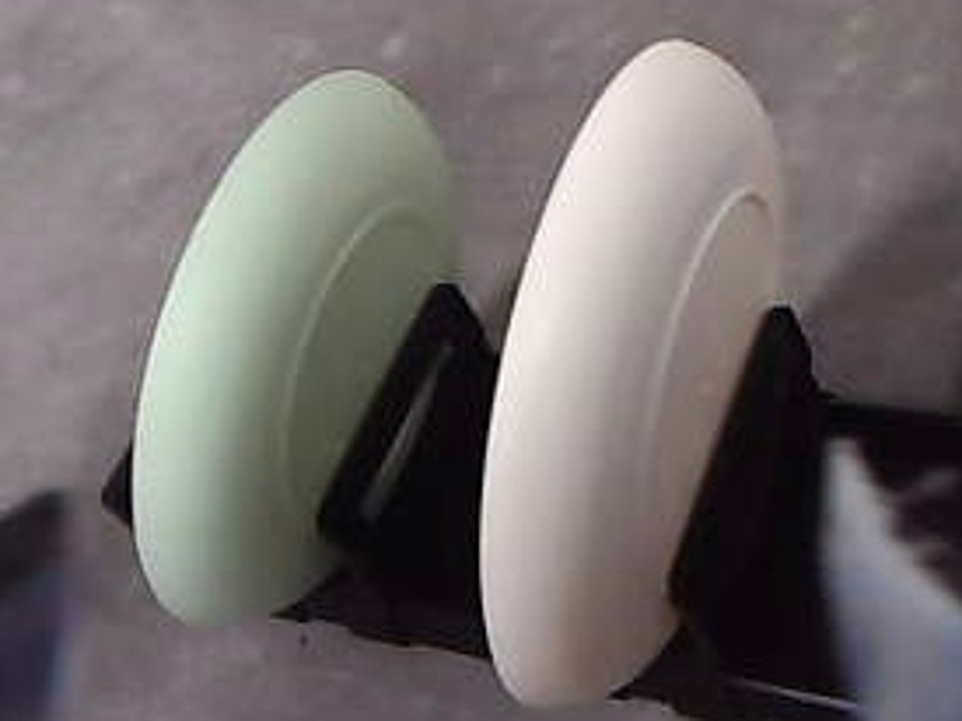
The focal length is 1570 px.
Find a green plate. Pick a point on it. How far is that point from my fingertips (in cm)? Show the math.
Where the fingertips would meet: pixel (463, 533), depth ≈ 13.4 cm
Green plate: pixel (323, 236), depth ≈ 49.2 cm
Ahead = object depth - fingertip depth = 49.2 - 13.4 = 35.8 cm
Right of the fingertips ≈ -4.4 cm
Down from the fingertips ≈ -2.4 cm
Distance = √(ahead² + right² + down²) = √(35.8² + (-4.4)² + (-2.4)²) = 36.1 cm
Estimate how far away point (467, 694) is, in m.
0.550
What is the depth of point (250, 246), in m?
0.466
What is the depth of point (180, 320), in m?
0.457
